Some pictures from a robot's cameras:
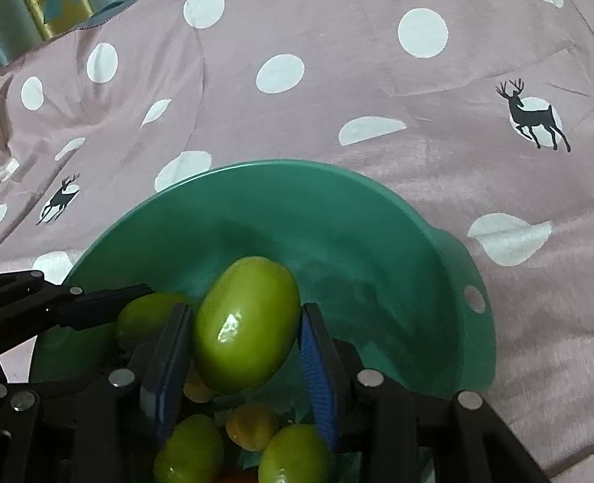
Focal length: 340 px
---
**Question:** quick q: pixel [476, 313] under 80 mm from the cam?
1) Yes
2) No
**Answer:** 2

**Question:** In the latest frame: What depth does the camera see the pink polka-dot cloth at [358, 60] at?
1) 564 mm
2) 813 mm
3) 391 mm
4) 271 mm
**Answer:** 3

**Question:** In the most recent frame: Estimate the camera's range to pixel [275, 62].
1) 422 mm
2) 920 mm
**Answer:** 1

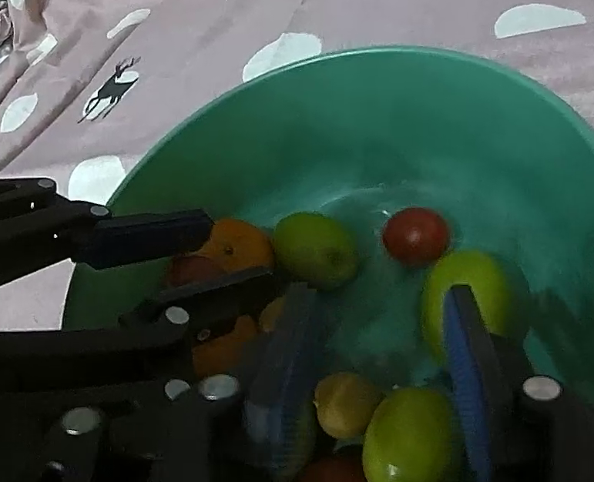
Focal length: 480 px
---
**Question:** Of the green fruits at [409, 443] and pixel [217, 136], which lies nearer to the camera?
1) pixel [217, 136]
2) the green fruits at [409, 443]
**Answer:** 2

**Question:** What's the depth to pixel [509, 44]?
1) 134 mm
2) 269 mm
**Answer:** 2

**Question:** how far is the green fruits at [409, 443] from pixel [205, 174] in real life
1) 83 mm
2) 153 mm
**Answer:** 2

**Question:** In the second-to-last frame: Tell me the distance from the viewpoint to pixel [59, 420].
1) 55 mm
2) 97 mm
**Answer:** 1

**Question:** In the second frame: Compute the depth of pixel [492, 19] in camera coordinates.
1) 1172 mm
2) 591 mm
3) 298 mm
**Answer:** 3

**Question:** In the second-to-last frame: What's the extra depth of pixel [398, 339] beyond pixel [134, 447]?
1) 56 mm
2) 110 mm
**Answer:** 2

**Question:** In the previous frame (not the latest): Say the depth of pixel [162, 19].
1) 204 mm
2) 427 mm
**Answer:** 2

